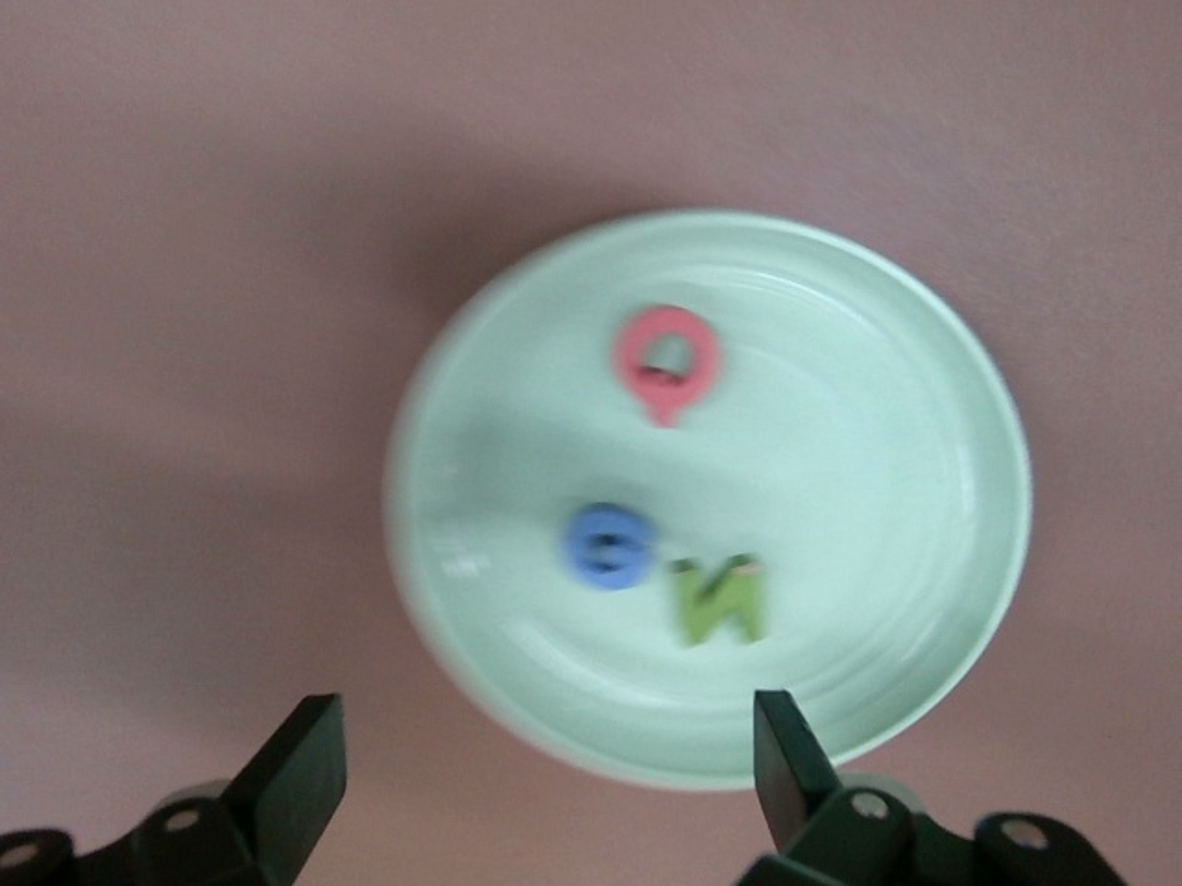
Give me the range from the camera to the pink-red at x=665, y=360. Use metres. 0.231
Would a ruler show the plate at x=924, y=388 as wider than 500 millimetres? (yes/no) no
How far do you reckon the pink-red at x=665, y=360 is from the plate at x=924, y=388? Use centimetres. 8.1
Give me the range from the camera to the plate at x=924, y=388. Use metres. 0.221
